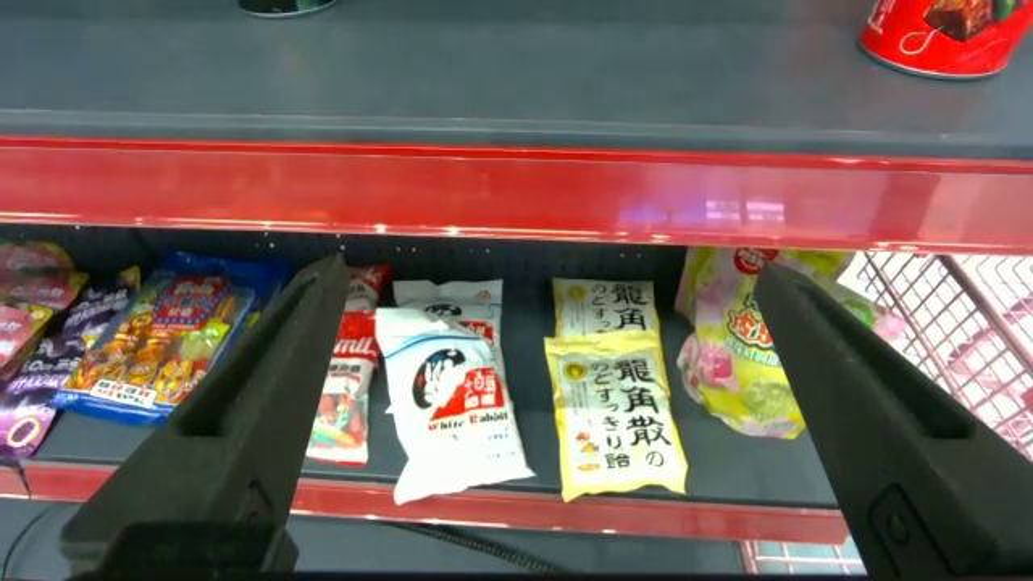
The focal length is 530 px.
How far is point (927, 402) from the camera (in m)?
0.084
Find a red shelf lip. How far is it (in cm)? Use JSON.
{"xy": [517, 186], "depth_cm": 21.0}
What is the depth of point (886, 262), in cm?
45.8
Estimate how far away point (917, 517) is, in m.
0.075
